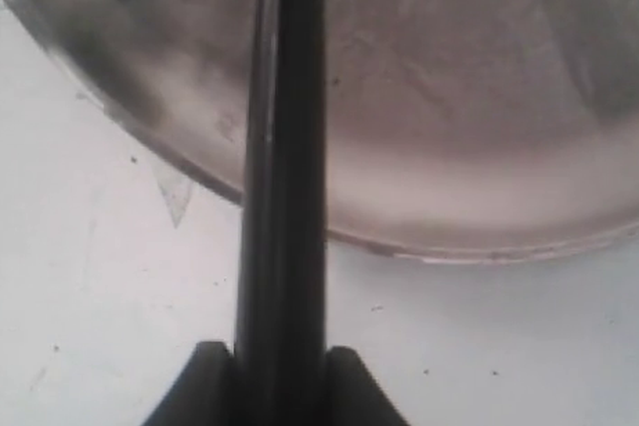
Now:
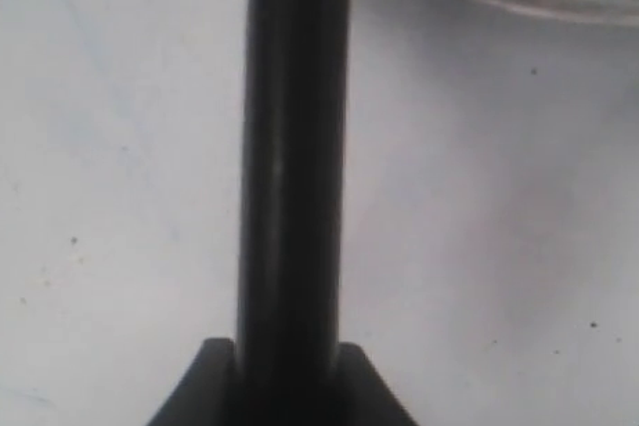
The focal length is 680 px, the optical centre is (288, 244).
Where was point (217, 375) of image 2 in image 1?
on the gripper
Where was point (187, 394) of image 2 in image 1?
on the gripper
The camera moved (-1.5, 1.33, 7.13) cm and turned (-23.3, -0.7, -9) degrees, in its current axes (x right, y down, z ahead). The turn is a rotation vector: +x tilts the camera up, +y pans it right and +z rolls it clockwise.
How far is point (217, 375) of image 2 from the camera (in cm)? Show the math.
Same point in image 1: it moves with the camera, so can't triangulate
Depth ~ 10.5 cm
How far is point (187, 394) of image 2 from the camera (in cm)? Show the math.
Same point in image 1: it moves with the camera, so can't triangulate
Depth ~ 10.0 cm
